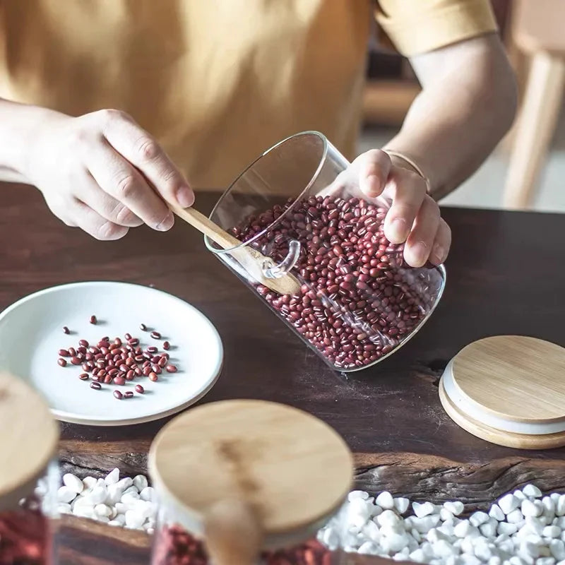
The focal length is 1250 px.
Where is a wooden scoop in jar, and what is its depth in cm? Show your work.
Position in the image: (239, 253)
Endpoints: (170, 203), (296, 294)
Size in pixels = sqrt((296 - 170)^2 + (294 - 203)^2) = 155 px
Real size ≈ 9.3 cm
Depth = focal length * real size / size in pixels = 1250 * 9.3 / 155 = 75.0 cm
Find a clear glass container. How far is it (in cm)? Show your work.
Position in the image: (325, 254)
Endpoints: (256, 161), (397, 347)
Size in pixels = sqrt((397 - 256)^2 + (347 - 161)^2) = 233 px
Real size ≈ 14.2 cm
Depth = focal length * real size / size in pixels = 1250 * 14.2 / 233 = 76.2 cm
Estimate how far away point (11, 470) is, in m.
0.544
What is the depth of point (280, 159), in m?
0.803
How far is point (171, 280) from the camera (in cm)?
89.5
